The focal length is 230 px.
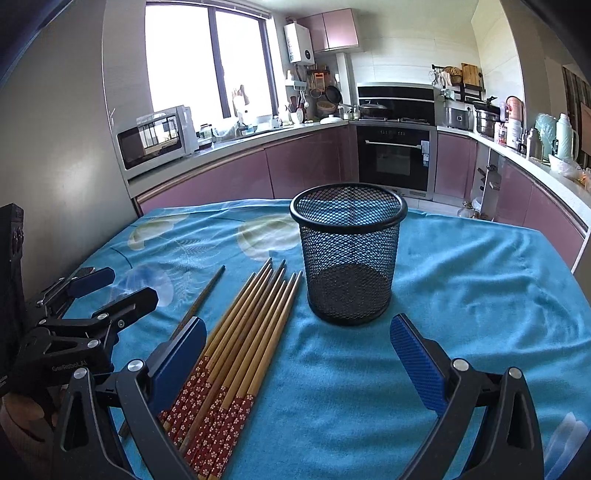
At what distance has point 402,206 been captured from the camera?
15.7 cm

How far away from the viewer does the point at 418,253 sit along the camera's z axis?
0.282m

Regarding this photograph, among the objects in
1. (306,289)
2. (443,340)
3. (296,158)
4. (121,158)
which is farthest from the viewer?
(296,158)

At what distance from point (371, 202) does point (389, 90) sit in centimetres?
247.4

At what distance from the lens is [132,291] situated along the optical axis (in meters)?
0.288

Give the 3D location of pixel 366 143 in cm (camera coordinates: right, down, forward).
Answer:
(72.7, -112.0, 207.4)

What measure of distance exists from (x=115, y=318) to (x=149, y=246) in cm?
33.7

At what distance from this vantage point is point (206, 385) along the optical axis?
16.5 centimetres

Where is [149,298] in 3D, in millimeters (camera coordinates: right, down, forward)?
(-117, 36, 152)

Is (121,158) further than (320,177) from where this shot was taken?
No

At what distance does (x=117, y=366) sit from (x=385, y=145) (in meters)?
2.442

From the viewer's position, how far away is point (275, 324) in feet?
0.725

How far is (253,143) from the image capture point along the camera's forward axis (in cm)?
104.1

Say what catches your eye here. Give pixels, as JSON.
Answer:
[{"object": "black mesh cup", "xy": [349, 255]}]

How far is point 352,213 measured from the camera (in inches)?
7.90

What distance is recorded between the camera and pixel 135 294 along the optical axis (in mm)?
140

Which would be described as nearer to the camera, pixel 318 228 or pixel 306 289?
pixel 318 228

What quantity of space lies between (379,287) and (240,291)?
0.158m
